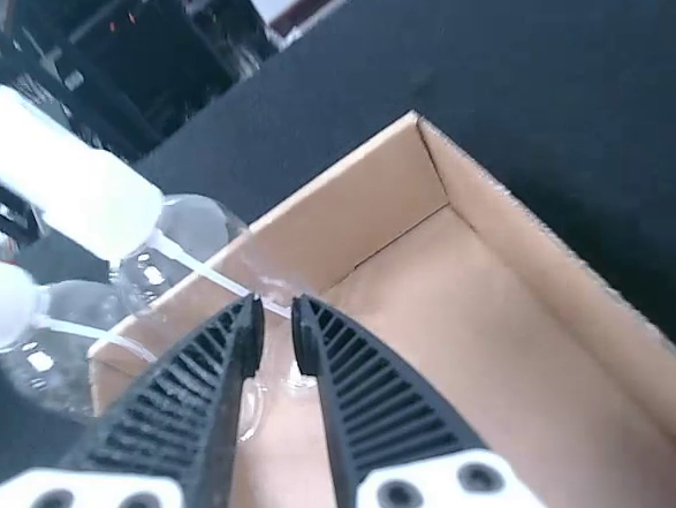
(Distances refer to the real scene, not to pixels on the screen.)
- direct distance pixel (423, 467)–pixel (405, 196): 13.2 centimeters
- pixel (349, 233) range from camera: 20.3 centimeters
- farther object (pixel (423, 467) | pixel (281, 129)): pixel (281, 129)
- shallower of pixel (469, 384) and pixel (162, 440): pixel (162, 440)
